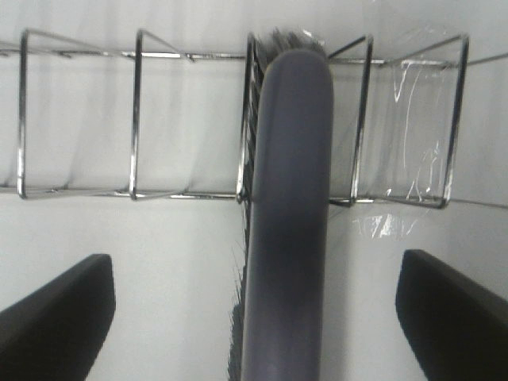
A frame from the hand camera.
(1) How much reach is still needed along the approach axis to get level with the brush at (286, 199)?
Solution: about 2.5 cm
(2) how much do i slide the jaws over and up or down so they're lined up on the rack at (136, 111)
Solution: 7.0 cm to the left, 2.2 cm up
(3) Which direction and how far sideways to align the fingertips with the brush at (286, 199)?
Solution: 1.2 cm to the right
